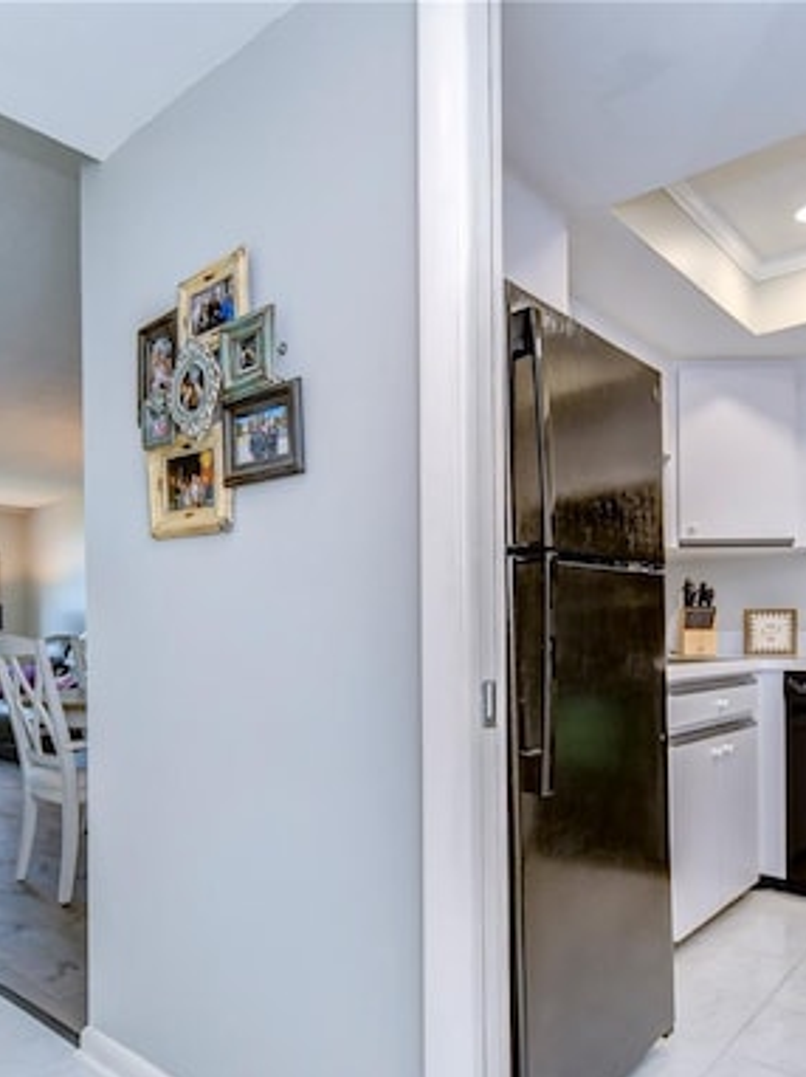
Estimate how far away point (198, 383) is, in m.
1.717
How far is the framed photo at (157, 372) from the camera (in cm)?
184.1
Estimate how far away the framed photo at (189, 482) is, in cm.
175.8
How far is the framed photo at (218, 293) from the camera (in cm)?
169.8
